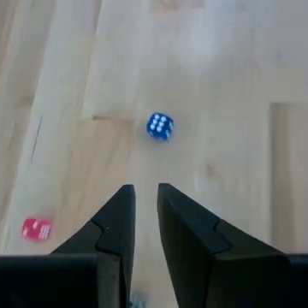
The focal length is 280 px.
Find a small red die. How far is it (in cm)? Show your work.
Position in the image: (36, 228)
Edge pixels: (22, 229), (50, 229)
Size in pixels = 50 − 22 = 28 px
Physical size ≈ 1.9 cm
Distance from the camera = focal length × physical size ÷ size in pixels = 280 × 1.9 ÷ 28 = 19.0 cm
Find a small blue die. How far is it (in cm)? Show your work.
Position in the image: (160, 126)
Edge pixels: (147, 122), (172, 131)
Size in pixels = √((172 − 147)² + (131 − 122)²) = 27 px
Physical size ≈ 1.8 cm
Distance from the camera = focal length × physical size ÷ size in pixels = 280 × 1.8 ÷ 27 = 18.7 cm
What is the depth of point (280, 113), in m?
0.173
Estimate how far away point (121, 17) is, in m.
0.232
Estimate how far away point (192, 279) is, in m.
0.069
